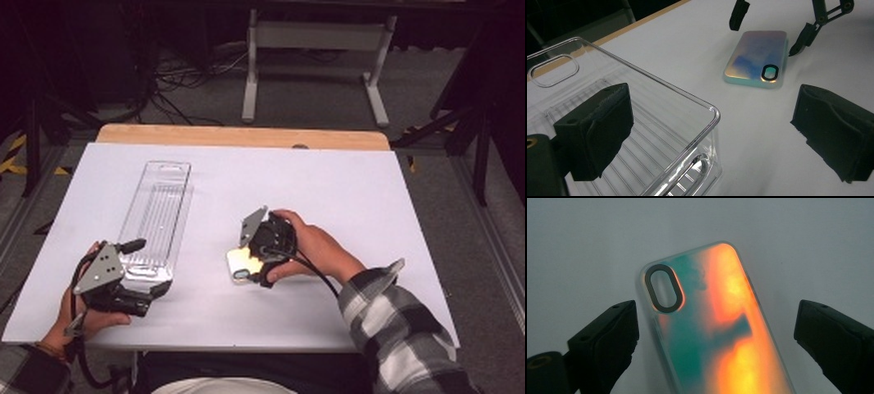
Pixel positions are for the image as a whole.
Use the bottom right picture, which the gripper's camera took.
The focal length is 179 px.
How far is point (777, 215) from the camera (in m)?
0.154
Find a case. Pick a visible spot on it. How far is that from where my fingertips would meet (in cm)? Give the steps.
Where the fingertips would meet: pixel (714, 306), depth: about 11.2 cm
Case: pixel (719, 321), depth: about 13.2 cm
Forward = object depth - fingertip depth = 13.2 - 11.2 = 2.0 cm
Right of the fingertips: about 0.6 cm
Down from the fingertips: about 1.2 cm
Distance = sqrt(forward^2 + right^2 + down^2) = sqrt(2.0^2 + 0.6^2 + 1.2^2) = 2.4 cm
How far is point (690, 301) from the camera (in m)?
0.130
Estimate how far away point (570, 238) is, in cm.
12.0
